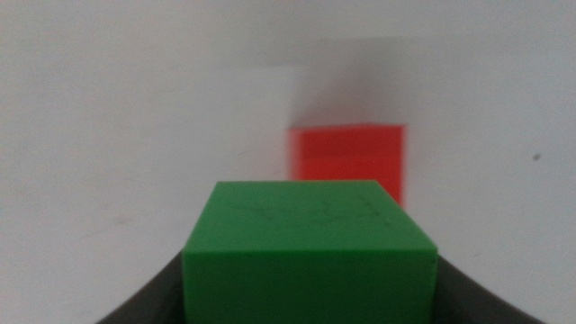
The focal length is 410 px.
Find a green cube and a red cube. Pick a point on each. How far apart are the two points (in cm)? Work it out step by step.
Green cube: pixel (310, 247), depth ≈ 9.3 cm
Red cube: pixel (346, 162), depth ≈ 21.3 cm
Difference in the image plane ≈ 3.2 cm
Depth difference = 21.3 - 9.3 = 12.0 cm
Total distance = sqrt(difference in the image plane^2 + depth difference^2) = sqrt(3.2^2 + 12.0^2) = 12.4 cm
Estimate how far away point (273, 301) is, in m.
0.092
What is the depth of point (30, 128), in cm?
21.7
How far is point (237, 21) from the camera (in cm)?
22.6
